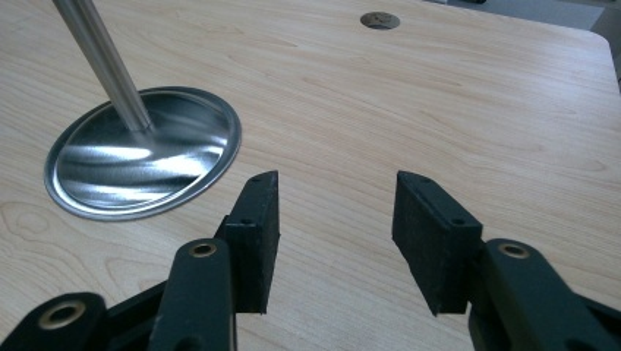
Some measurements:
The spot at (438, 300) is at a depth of 7.8 cm.
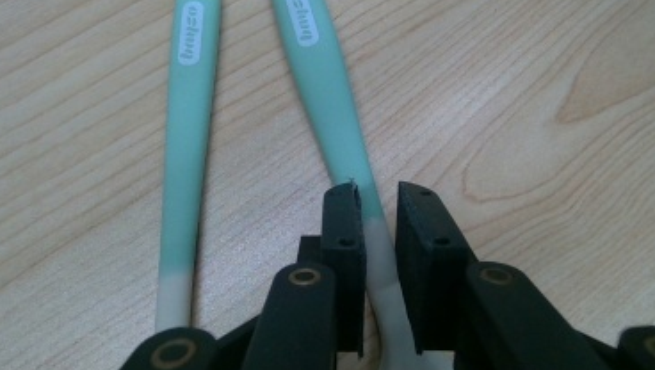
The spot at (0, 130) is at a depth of 12.6 cm.
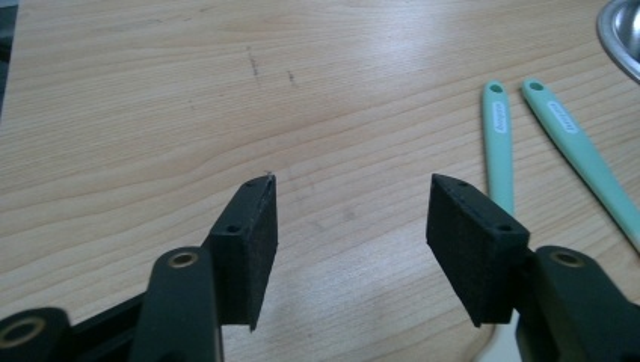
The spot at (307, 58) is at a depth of 22.1 cm.
